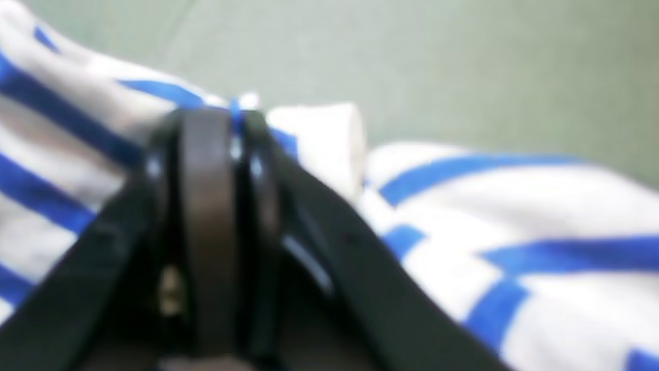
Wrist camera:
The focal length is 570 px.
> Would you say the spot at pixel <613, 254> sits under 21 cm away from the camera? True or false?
true
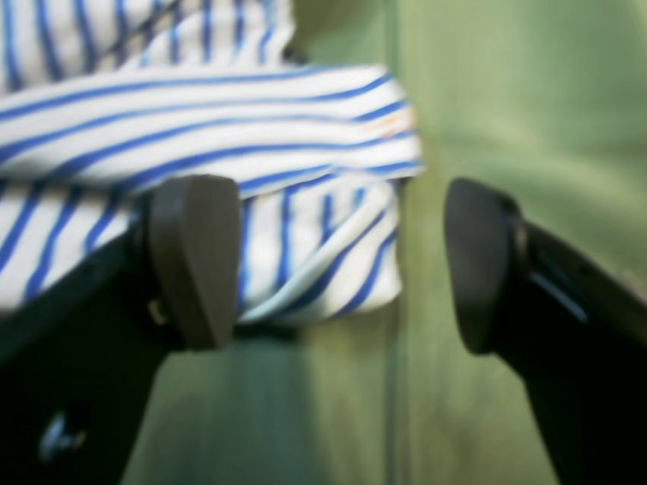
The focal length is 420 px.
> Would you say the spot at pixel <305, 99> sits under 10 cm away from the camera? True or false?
false
